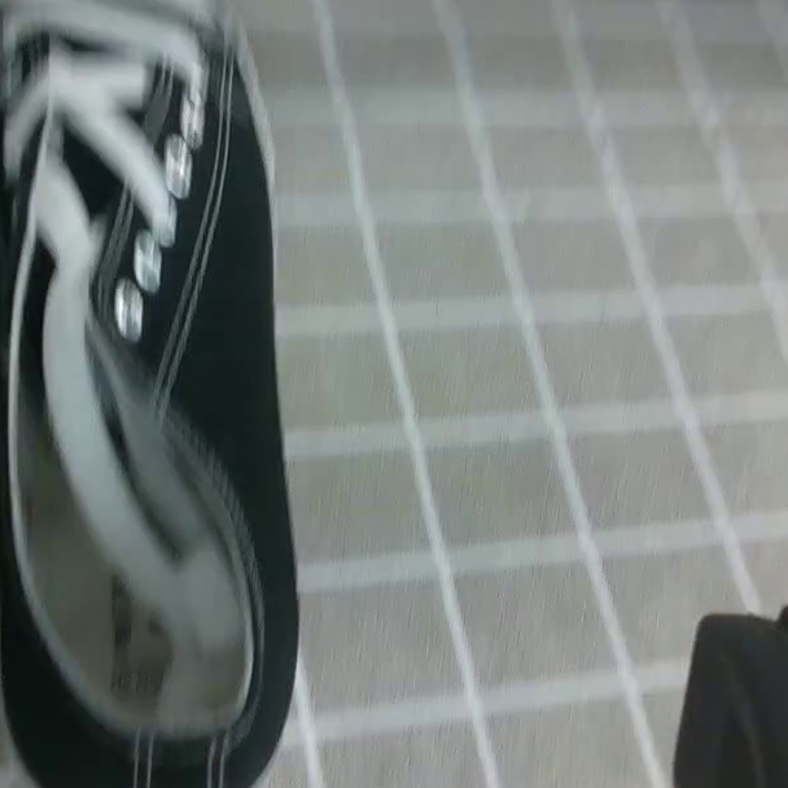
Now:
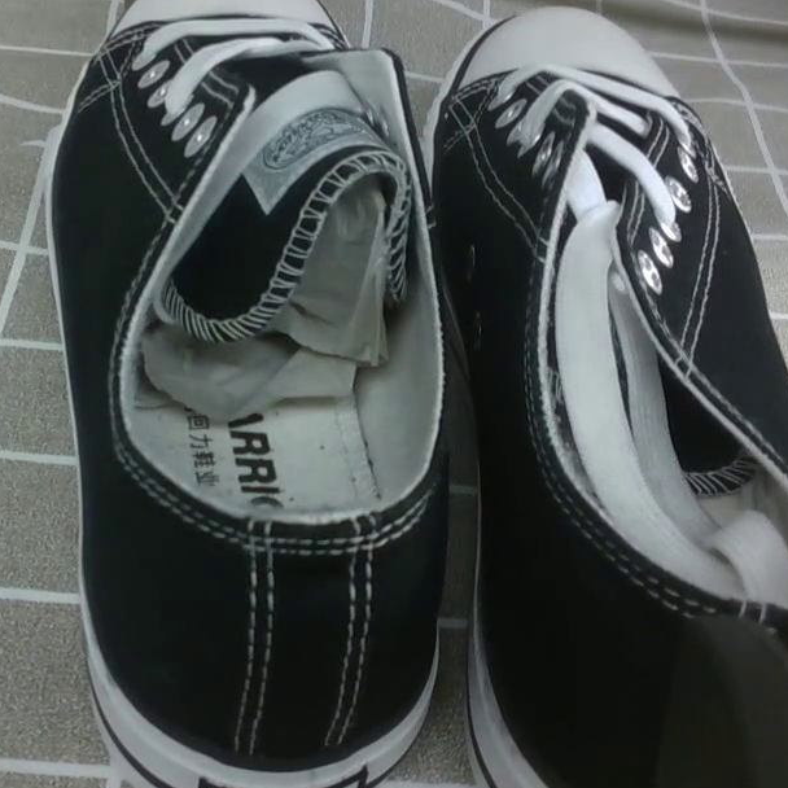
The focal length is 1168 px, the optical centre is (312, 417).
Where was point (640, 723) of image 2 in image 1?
[102, 778]
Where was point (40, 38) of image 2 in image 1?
out of view
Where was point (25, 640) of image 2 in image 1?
out of view
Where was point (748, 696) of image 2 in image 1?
on the gripper
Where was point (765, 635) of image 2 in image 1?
on the gripper
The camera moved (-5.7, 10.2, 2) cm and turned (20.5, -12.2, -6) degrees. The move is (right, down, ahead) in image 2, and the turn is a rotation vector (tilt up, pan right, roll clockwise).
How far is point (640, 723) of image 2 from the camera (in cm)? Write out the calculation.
Match in image 1: (102, 778)
Lens distortion: small
With the camera's turn undone = (102, 778) rotated by (-20.5, 12.2, 6) degrees = (271, 1287)
Shift in y = 1287 − 723 = 564 px
Pixels from centre = 1287 − 417 = 870 px
Depth = (focal length × move down − pixels from centre × move ahead) ÷ shift = (1168 × 10.2 − 870 × 2) ÷ 564 = (11913.6 − 1740) ÷ 564 = 10173.6 ÷ 564 = 18.0 cm
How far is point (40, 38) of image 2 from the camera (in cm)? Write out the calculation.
Match in image 1: out of view, so can't triangulate
Depth by eye ≈ 41.5 cm
